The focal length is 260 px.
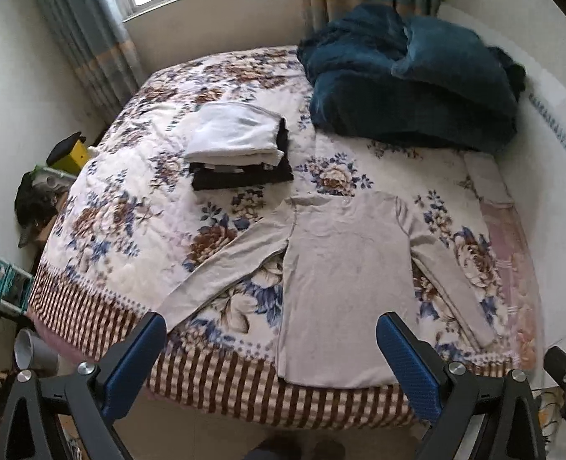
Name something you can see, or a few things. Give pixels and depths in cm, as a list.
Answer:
- bed (134, 214): 69.1 cm
- grey long-sleeved shirt (341, 273): 54.9 cm

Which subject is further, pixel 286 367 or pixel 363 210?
pixel 363 210

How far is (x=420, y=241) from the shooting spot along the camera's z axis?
0.56 m

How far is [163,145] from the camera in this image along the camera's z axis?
0.85 meters

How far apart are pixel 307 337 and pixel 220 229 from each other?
1.124 feet

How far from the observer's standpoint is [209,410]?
1.439 ft

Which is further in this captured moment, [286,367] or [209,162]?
[209,162]

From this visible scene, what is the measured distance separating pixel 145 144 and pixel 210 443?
129.4cm

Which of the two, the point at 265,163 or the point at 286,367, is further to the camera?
the point at 265,163

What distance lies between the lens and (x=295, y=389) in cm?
42.9

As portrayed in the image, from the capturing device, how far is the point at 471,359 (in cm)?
40.2

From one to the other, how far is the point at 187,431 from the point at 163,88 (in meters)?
1.73

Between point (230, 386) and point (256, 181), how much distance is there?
52.1 centimetres

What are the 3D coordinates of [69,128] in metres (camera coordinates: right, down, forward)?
(-1.723, -0.856, 1.397)

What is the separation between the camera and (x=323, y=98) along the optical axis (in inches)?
28.97

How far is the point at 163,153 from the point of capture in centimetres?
82.2

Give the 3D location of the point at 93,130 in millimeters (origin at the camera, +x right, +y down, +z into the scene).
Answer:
(-1657, -904, 1659)

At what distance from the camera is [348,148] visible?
0.74m
